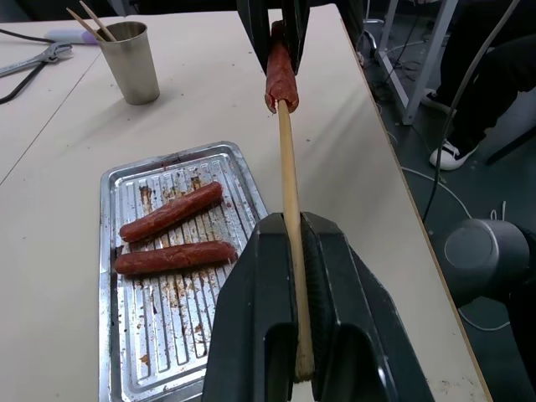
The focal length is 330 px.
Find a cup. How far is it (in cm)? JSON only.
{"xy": [129, 58], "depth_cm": 38.8}
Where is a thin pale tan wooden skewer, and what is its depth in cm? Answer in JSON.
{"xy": [109, 33], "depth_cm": 39.4}
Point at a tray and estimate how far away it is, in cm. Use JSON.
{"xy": [155, 318], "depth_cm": 22.4}
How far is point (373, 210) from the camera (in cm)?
29.2
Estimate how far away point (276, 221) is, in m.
0.084
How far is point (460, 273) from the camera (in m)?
0.379
